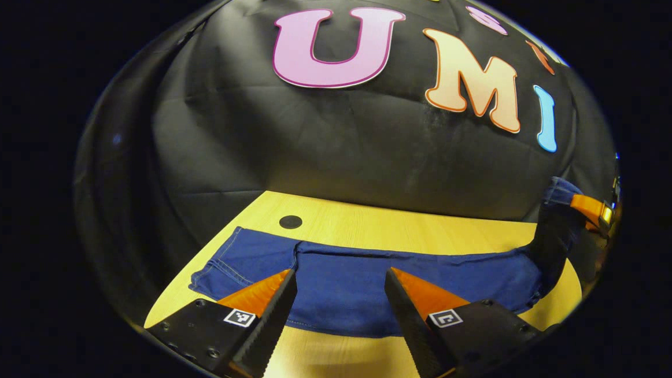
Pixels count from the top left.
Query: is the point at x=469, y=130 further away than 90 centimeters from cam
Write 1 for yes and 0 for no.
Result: 0
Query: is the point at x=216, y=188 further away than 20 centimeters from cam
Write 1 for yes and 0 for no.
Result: 1
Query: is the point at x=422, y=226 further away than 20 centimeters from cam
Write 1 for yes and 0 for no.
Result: 1
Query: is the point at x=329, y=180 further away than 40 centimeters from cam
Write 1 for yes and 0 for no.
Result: 1
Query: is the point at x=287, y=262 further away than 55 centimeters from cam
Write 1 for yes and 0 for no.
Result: 0
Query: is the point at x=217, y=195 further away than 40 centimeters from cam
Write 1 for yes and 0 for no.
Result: 1
